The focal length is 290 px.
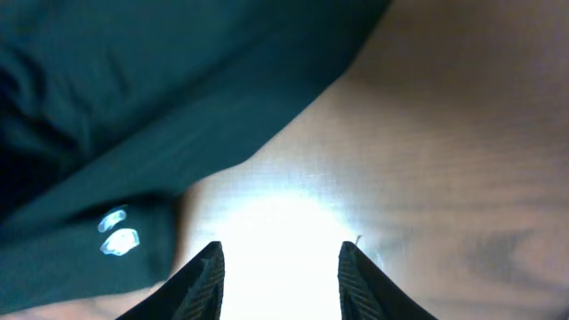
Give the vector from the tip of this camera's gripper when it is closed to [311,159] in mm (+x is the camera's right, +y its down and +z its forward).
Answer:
(22, -34, 114)

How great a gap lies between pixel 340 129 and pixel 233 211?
102 mm

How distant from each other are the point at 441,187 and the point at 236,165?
0.475 feet

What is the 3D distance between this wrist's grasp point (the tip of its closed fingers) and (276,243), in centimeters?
12.8

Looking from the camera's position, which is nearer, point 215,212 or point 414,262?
point 414,262

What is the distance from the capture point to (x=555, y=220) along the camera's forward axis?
0.603 feet

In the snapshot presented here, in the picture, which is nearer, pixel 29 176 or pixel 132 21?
pixel 132 21

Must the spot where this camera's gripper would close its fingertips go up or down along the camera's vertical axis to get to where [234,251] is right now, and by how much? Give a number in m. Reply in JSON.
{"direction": "down", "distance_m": 0.038}

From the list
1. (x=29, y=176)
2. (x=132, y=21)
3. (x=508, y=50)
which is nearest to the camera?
(x=508, y=50)

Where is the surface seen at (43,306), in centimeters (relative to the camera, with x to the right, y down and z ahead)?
(-22.4, 13.8, 26.8)

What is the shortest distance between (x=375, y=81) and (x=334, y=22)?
0.05 metres

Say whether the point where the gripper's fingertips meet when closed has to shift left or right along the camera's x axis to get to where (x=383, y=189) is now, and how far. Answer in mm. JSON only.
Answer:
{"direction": "right", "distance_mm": 71}

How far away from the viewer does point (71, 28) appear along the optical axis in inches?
8.86

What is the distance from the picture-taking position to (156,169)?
0.758 feet

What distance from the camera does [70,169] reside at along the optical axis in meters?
0.24

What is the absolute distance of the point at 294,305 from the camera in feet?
0.73

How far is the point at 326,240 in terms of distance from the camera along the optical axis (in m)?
0.21

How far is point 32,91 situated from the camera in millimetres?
241

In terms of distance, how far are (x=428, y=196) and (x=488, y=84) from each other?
0.08 m

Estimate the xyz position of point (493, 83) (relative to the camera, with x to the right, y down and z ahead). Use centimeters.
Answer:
(13.5, -4.8, 18.2)

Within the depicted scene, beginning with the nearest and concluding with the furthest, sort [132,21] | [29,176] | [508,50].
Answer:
[508,50] < [132,21] < [29,176]

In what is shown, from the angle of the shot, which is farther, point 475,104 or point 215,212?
point 215,212

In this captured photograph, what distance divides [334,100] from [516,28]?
0.388 feet

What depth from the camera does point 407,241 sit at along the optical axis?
202 millimetres

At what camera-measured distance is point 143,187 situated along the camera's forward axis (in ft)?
0.77

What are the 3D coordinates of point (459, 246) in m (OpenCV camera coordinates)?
(0.121, 0.060, 0.196)

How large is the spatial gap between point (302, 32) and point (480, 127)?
0.13m
